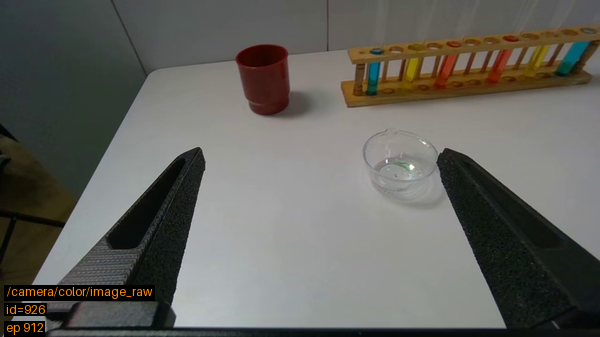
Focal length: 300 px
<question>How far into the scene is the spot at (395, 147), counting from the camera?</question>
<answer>412 mm.</answer>
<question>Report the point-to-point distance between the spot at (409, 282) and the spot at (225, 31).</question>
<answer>568 mm.</answer>
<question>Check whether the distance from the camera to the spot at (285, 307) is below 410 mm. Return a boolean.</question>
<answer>True</answer>
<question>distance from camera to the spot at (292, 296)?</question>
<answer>296 mm.</answer>
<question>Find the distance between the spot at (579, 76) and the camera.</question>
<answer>498 mm.</answer>
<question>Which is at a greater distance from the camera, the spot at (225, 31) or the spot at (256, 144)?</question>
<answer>The spot at (225, 31).</answer>
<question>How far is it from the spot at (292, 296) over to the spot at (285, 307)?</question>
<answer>12 mm.</answer>
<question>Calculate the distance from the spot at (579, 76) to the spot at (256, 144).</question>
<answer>544 mm.</answer>
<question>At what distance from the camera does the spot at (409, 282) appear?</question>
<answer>297 mm.</answer>
